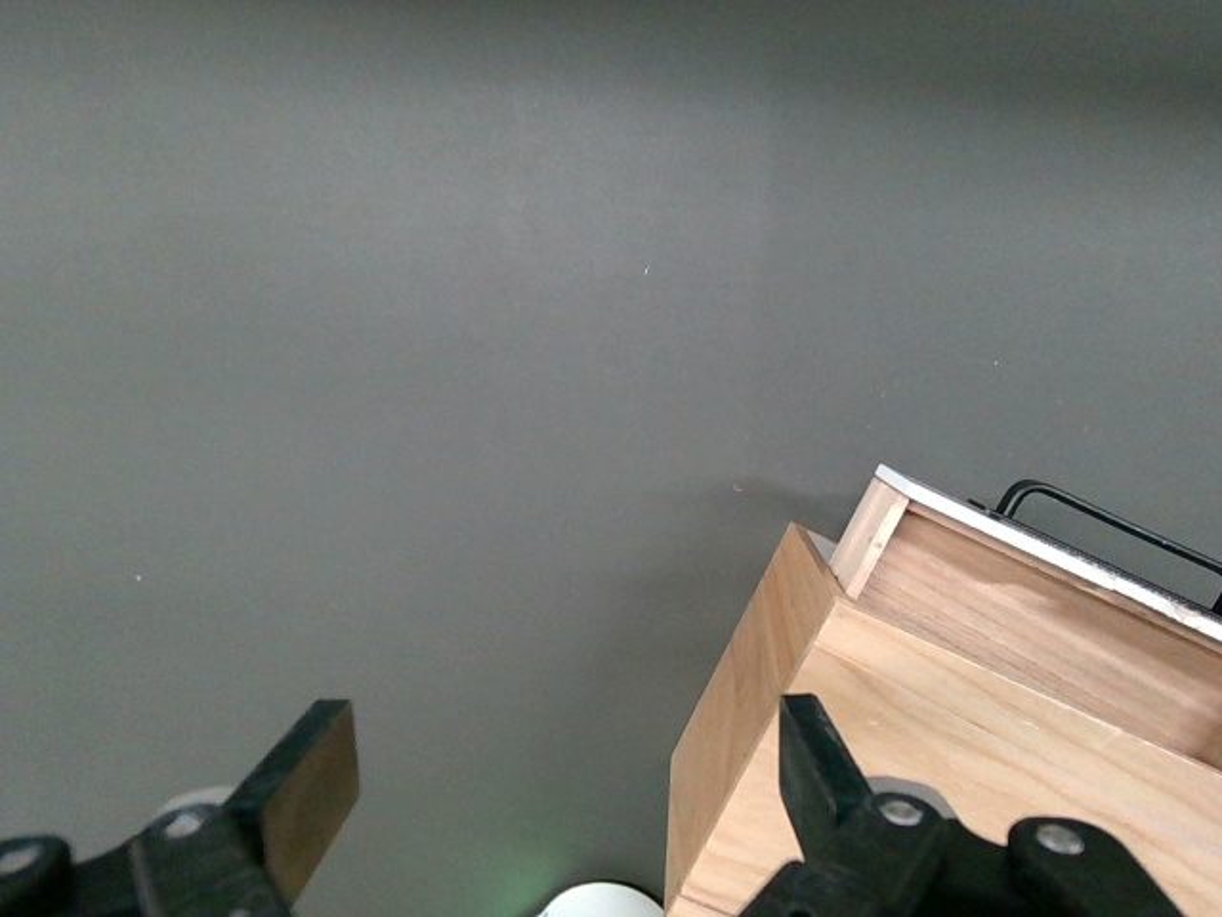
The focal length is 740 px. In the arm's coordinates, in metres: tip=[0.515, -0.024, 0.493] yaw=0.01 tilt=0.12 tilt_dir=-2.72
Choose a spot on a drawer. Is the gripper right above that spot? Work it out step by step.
Drawer: pixel (1032, 583)
Going straight down, the gripper lands at: (667, 459)
Gap right in the picture ~ 0.246 m
Gap up in the picture ~ -0.063 m
Picture right, in the arm's axes = (cos(yaw), sin(yaw)) = (cos(0.01), sin(0.01)) = (1.000, 0.010)
Picture up, in the arm's axes = (-sin(yaw), cos(yaw)) = (-0.010, 1.000)
Move = gap right * picture right + gap up * picture up = 0.246 * (1.000, 0.010) + (-0.063) * (-0.010, 1.000) = (0.247, -0.061) m
Goal = tip + move = (0.515, -0.024) + (0.247, -0.061) = (0.762, -0.085) m
Distance to move = sqrt(0.247**2 + (-0.061)**2) = 0.254 m
Lined up (within 0.02 m)? 0.254 >= 0.02, so no
